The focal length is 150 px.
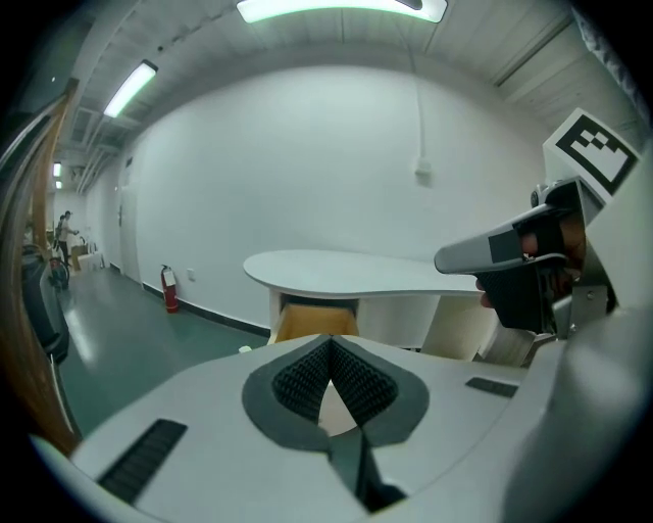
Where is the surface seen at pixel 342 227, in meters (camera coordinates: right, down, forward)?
(0.081, -0.194, 0.914)

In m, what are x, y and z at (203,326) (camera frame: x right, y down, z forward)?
(-1.125, 0.602, 1.094)

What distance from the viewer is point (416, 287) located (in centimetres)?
38.6

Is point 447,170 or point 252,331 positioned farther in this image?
point 252,331

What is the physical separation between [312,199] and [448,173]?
0.909m

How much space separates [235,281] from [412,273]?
116.5 cm

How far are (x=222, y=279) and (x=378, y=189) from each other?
1.290m

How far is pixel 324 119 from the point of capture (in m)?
0.790

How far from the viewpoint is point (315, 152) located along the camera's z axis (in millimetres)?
842

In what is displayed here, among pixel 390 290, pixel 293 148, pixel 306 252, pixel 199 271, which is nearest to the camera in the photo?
pixel 390 290

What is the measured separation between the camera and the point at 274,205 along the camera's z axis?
36.56 inches

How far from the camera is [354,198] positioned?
0.875 metres

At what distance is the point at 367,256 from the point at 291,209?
546 millimetres

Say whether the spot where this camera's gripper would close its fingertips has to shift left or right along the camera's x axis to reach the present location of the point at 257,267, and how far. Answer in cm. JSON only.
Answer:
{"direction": "left", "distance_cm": 21.8}

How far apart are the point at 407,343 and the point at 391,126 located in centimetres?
150.0

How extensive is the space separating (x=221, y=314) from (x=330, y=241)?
3.696 feet

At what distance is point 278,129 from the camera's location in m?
0.828

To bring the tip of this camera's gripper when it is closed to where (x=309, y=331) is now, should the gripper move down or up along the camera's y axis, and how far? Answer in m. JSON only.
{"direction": "down", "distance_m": 0.194}

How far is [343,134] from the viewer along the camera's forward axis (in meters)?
0.803

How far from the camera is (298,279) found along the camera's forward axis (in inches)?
14.47

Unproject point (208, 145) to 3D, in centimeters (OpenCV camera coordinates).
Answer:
(-97.4, -92.4, 88.4)

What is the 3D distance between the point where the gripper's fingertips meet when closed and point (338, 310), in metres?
0.384

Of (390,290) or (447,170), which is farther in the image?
(447,170)

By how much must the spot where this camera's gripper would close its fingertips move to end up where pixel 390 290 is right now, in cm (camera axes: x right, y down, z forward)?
(14.3, 2.4, 25.1)

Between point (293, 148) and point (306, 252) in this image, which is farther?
point (293, 148)

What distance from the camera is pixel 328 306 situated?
0.487 m

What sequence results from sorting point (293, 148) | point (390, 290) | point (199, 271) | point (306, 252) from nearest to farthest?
point (390, 290), point (306, 252), point (293, 148), point (199, 271)
